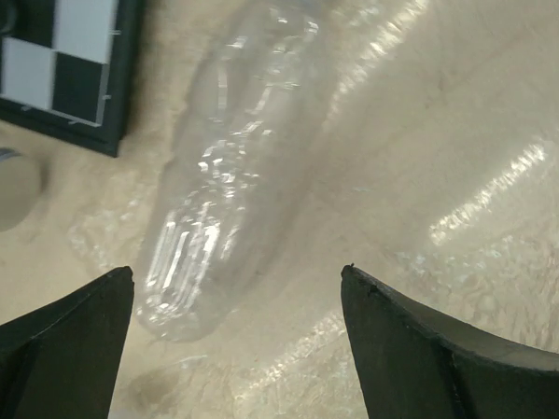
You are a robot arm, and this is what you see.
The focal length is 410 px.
### If your gaze crosses the photo side to side and lands on the bottle @ (232, 177) earlier than the metal lid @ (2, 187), which edge is it heading toward, right or left?
left

### Would a robot that believes the metal lid is further right than the bottle @ (232, 177) in this view be mistaken?
yes

### I want a half-size crop that includes the part of the chessboard @ (43, 76). Which half do I discard, right or left?
right

